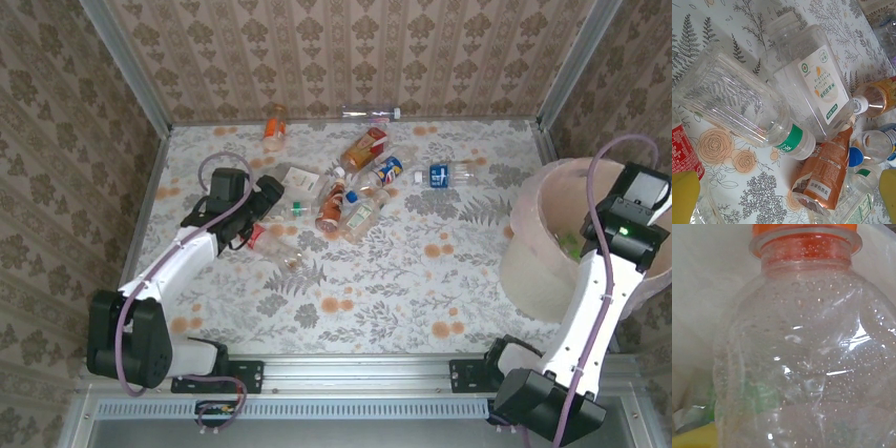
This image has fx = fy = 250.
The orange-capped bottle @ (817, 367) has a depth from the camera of 65 mm.
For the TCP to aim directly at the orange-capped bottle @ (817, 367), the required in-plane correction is 2 mm to the left and 35 mm up.
